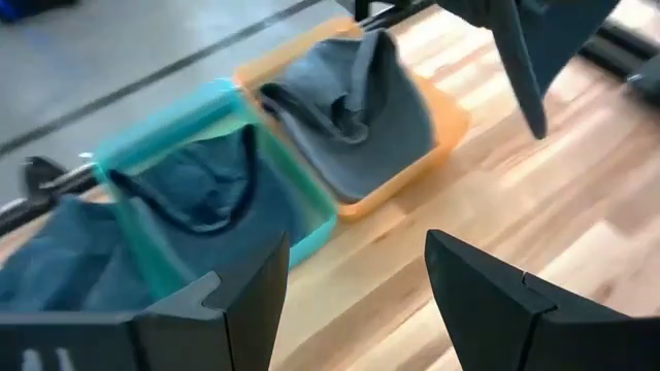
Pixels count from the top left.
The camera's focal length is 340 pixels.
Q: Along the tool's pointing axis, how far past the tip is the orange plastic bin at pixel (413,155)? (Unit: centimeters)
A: around 29.6 centimeters
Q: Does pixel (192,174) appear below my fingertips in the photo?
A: no
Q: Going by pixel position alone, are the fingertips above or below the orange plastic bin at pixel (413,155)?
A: below
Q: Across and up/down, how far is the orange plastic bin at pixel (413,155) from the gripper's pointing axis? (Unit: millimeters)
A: 86 millimeters to the right, 44 millimeters down
